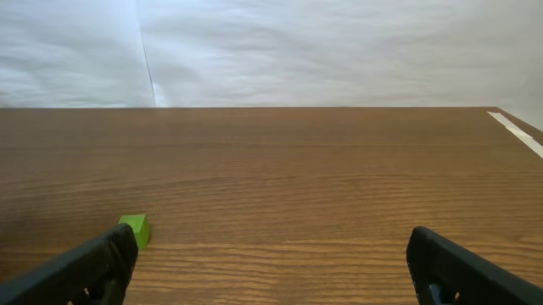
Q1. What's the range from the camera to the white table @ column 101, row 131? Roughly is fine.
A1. This image doesn't seem to have a white table in it.

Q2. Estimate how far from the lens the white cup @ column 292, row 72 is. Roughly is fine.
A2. I don't see the white cup anywhere in the frame.

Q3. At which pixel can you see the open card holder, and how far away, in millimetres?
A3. No open card holder in view, so I can't say.

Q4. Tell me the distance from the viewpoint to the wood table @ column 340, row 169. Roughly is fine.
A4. 429 millimeters.

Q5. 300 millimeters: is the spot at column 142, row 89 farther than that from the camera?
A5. yes

